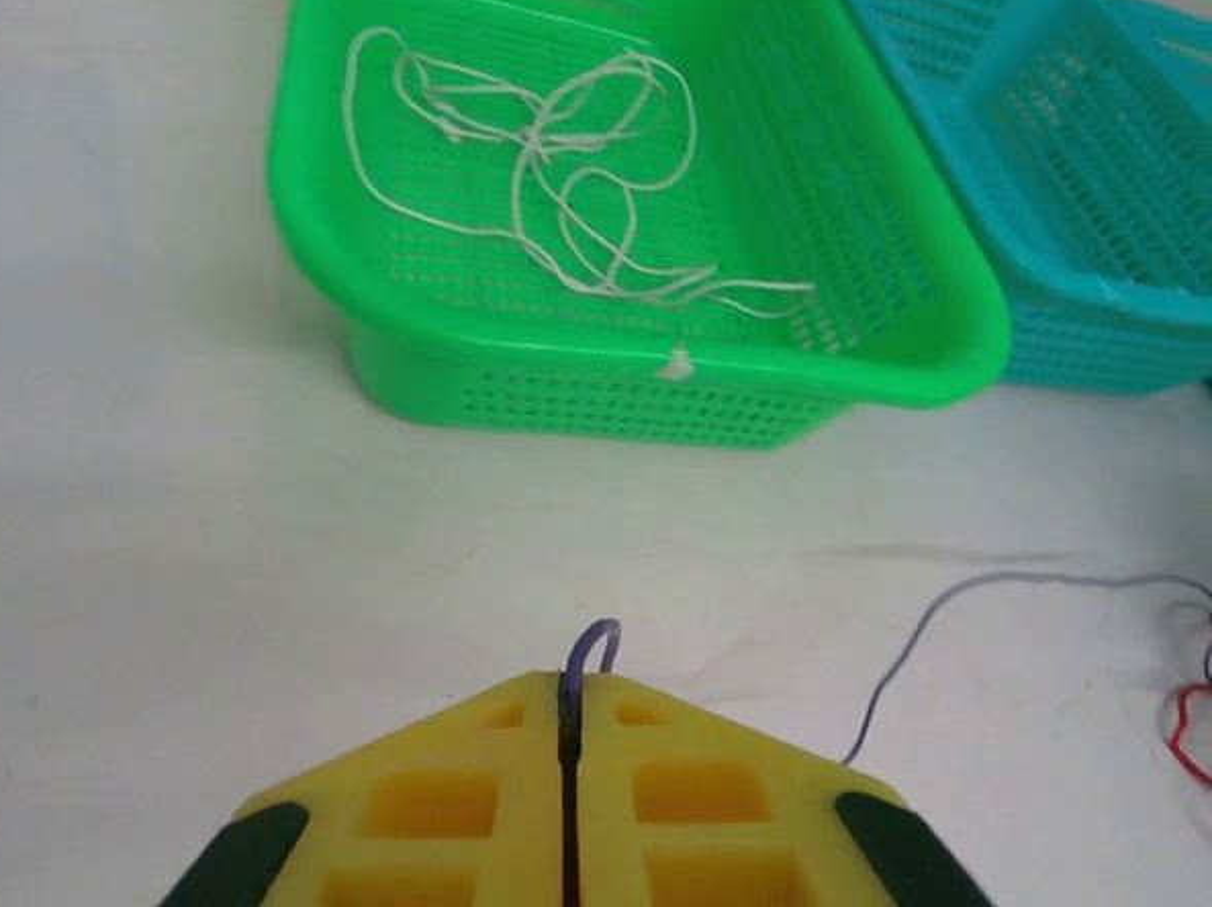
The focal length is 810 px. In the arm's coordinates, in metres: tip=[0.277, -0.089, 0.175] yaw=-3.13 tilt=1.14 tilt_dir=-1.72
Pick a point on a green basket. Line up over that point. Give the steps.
Green basket: pixel (814, 182)
Spot straight below the gripper: (375, 895)
Gap right in the image ≈ 0.159 m
Gap up in the image ≈ 0.294 m
Image right, in the arm's axes = (cos(yaw), sin(yaw)) = (cos(-3.13), sin(-3.13)) = (-1.000, -0.012)
Image up, in the arm's axes = (-sin(yaw), cos(yaw)) = (0.012, -1.000)
Move = gap right · image right + gap up · image up = 0.159 · (-1.000, -0.012) + 0.294 · (0.012, -1.000) = (-0.155, -0.296) m
New position = tip + move = (0.277, -0.089) + (-0.155, -0.296) = (0.122, -0.385) m
Distance to move = √((-0.155)² + (-0.296)²) = 0.334 m
Already lined up (within 0.02 m)? 0.334 ≥ 0.02, so no
